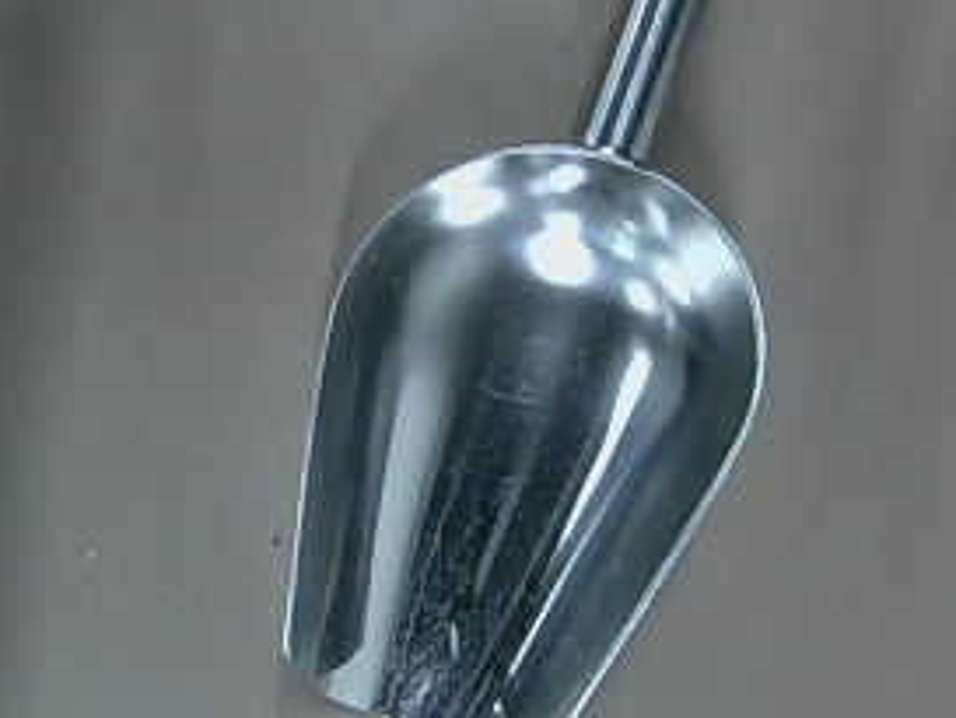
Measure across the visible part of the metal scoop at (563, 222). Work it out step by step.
Real size ≈ 7.6 cm
Endpoints: (454, 168), (761, 322)
Size in pixels = √((761 - 454)² + (322 - 168)²) = 343 px
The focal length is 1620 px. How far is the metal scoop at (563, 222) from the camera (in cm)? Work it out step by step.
Distance = focal length × real size / size in pixels = 1620 × 7.6 / 343 = 35.9 cm
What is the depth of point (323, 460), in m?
0.382
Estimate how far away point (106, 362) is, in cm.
39.5
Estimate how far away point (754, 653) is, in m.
0.403
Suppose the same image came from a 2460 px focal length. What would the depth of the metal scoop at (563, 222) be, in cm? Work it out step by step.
Distance = focal length × real size / size in pixels = 2460 × 7.6 / 343 = 54.5 cm
